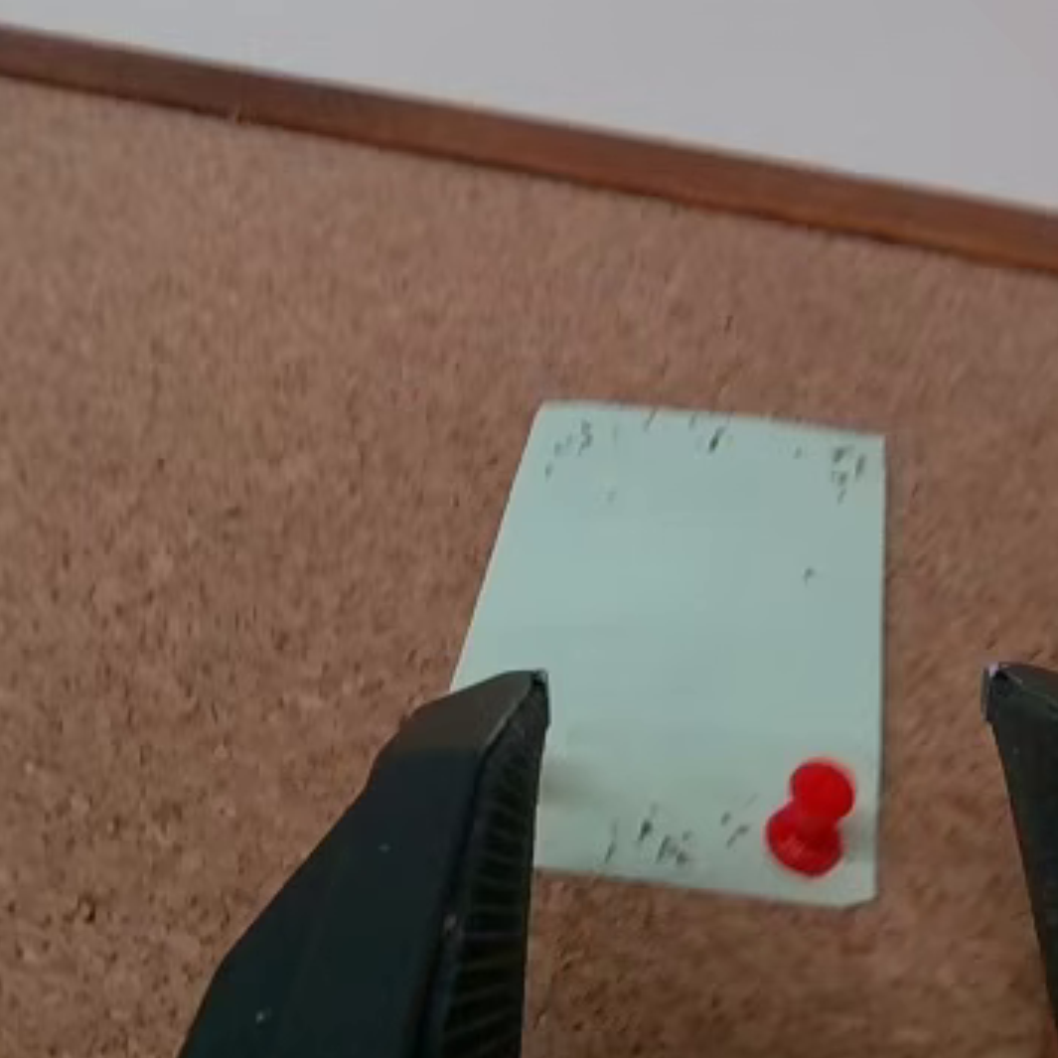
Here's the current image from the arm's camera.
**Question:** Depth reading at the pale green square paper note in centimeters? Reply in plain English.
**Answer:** The depth of the pale green square paper note is 15 cm.

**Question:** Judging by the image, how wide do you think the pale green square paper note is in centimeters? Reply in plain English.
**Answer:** The pale green square paper note measures 5 cm across.

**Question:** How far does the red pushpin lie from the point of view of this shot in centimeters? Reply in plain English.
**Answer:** The range from the camera to the red pushpin is 13 cm.

